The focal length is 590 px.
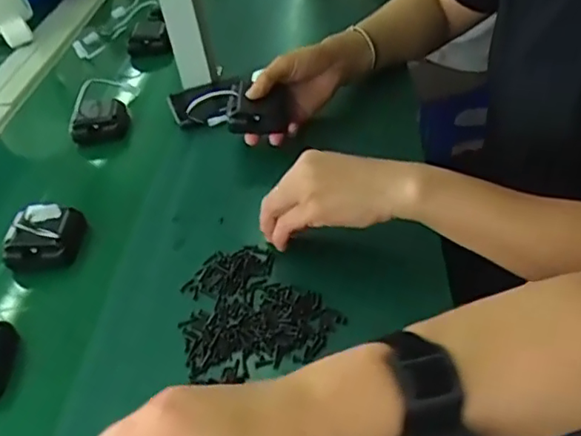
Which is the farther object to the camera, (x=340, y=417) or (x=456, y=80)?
(x=456, y=80)

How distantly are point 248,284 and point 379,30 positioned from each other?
572mm

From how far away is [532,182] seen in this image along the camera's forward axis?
2.663 ft

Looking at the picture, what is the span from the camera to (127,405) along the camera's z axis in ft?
1.473

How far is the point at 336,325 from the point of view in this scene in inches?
18.29

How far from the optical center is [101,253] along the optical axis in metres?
0.602

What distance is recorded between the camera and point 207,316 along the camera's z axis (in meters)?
0.490

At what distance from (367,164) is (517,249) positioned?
0.434 feet

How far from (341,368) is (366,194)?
18.6 cm

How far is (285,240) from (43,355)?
22.7 centimetres

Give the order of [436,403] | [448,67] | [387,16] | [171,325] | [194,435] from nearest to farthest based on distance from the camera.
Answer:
[194,435] → [436,403] → [171,325] → [387,16] → [448,67]

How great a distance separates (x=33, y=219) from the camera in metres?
0.507

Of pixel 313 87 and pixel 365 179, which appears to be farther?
pixel 313 87

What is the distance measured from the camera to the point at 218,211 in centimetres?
66.6

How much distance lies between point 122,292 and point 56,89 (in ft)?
2.298

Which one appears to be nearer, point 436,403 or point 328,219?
point 436,403

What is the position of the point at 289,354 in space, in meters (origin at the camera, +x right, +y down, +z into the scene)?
(-0.001, 0.104, 0.451)

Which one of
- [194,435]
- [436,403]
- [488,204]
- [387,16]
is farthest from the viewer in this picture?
[387,16]

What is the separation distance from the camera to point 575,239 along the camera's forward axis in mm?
424

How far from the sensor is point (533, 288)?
1.164 ft

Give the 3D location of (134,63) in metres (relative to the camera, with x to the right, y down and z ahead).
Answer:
(-0.253, -0.251, 0.969)

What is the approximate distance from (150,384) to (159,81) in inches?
25.44

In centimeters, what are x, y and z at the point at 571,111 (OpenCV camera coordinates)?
(31.7, -12.0, 66.6)
